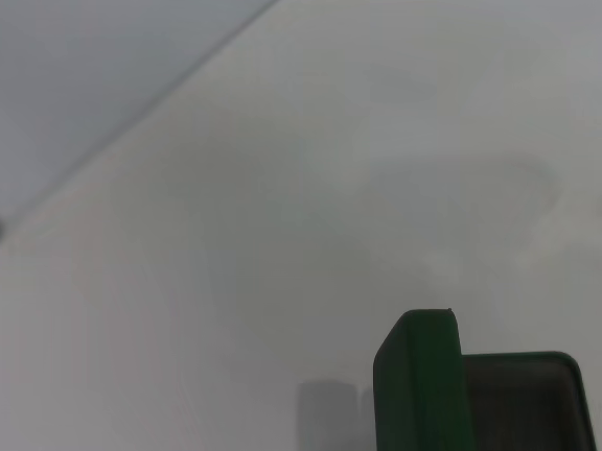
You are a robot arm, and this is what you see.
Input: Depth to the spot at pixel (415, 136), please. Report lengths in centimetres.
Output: Roughly 39.6 centimetres
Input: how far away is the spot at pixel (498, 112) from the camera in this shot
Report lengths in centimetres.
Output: Roughly 39.7 centimetres
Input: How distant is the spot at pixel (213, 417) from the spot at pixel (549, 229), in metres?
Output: Roughly 0.209 metres
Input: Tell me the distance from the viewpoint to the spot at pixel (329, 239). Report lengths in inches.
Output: Roughly 14.6 inches
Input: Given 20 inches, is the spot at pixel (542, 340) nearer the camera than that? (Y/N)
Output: Y
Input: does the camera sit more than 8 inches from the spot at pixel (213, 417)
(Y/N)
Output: Y
